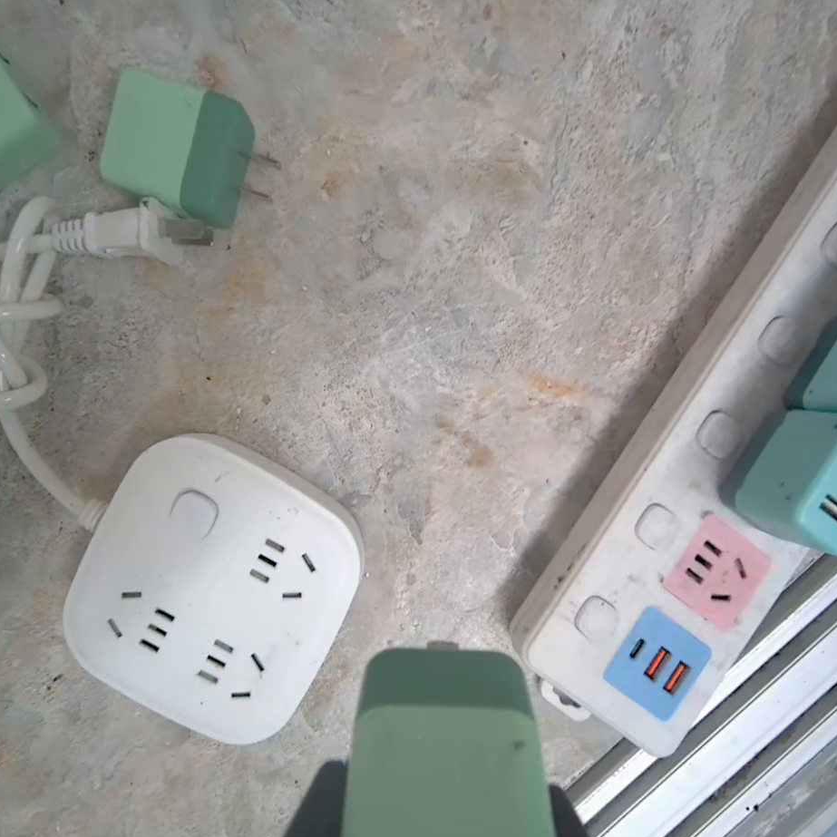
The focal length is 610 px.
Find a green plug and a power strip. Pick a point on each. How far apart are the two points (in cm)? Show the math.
Green plug: at (447, 754), depth ≈ 7.0 cm
Power strip: at (751, 377), depth ≈ 24.1 cm
Offset in the image plane ≈ 13.9 cm
Depth offset = 24.1 − 7.0 = 17.1 cm
Straight-line distance = √(offset in the image plane² + depth offset²) = √(13.9² + 17.1²) = 22.0 cm
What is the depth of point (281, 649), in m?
0.236
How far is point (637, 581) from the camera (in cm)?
24.4
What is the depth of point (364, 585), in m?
0.267
